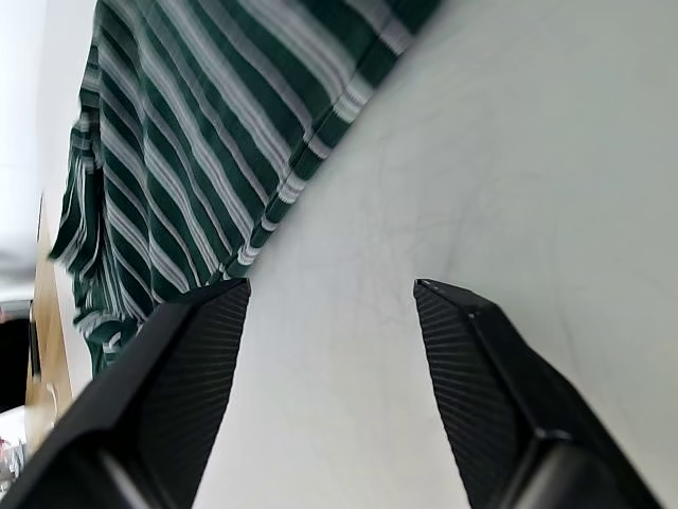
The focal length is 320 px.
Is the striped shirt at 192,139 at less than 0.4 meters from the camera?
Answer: Yes.
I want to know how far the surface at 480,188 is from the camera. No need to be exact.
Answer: Around 0.09 meters.
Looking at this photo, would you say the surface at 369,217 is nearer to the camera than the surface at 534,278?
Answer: No.
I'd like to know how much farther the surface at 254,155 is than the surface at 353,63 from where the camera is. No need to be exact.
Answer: Roughly 0.03 meters farther from the camera.
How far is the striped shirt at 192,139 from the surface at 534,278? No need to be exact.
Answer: Looks like 0.17 meters.
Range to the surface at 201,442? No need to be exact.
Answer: Around 0.07 meters.
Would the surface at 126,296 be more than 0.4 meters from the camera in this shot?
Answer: No.
